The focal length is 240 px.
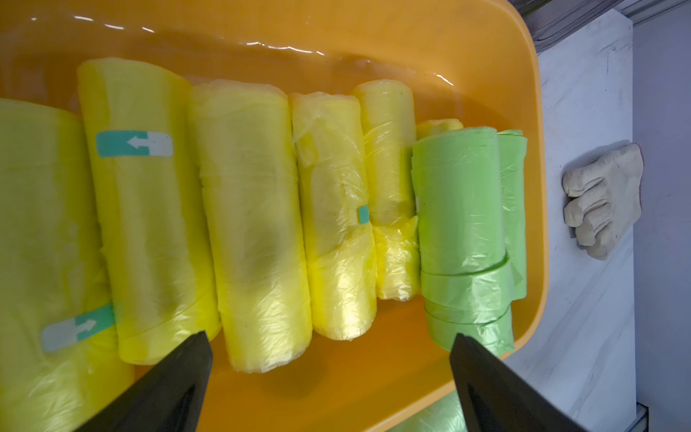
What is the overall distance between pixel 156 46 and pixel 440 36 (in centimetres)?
19.8

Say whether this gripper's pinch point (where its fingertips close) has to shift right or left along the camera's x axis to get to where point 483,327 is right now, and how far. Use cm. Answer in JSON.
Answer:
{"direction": "right", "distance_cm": 7.8}

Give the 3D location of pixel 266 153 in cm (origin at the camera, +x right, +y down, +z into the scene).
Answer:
(-3.7, -2.7, 11.7)

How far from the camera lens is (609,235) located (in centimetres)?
36.7

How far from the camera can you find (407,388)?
0.153 meters

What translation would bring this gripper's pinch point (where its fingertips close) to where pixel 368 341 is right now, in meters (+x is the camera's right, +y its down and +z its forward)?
(0.021, 0.044, 0.095)

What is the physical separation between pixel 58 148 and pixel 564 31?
0.423 metres

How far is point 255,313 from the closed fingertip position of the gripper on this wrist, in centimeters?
4.9

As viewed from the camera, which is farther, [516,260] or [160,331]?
[516,260]

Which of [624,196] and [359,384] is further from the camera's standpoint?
[624,196]

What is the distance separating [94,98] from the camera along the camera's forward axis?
10.1 centimetres

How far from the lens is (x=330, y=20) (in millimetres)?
162

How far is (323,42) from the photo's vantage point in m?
0.178

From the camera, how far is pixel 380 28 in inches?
6.93

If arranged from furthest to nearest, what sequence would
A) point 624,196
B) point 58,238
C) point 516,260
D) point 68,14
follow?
point 624,196
point 516,260
point 68,14
point 58,238

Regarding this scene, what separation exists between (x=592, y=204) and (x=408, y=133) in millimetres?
375

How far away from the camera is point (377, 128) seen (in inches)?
6.16

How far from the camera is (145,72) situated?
4.18 inches

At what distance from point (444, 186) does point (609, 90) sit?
0.513 metres

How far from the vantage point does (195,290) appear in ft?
0.385

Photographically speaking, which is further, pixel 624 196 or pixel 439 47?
pixel 624 196

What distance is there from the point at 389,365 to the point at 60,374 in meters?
0.168

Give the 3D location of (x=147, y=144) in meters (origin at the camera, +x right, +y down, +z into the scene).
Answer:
(-0.086, -0.028, 0.106)

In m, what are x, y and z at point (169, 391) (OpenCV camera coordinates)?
(-0.052, 0.050, 0.072)

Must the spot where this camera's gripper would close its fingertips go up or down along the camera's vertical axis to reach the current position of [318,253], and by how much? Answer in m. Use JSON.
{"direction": "up", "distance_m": 0.029}

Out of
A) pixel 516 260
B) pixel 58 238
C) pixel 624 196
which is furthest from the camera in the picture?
pixel 624 196

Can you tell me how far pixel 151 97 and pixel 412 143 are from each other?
0.473ft
